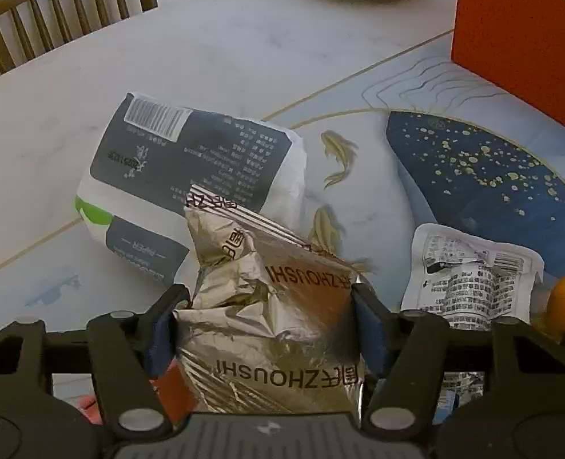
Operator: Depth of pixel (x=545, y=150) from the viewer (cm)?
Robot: About 26.5 cm.
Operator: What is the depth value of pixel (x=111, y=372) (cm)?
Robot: Approximately 7.5 cm.
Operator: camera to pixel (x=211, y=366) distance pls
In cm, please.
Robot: 12.1 cm or so.
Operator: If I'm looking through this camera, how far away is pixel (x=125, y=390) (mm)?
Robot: Close to 70 mm.
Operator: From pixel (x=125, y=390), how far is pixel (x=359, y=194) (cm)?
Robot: My estimate is 20.0 cm.
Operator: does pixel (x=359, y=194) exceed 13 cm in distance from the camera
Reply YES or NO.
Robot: YES
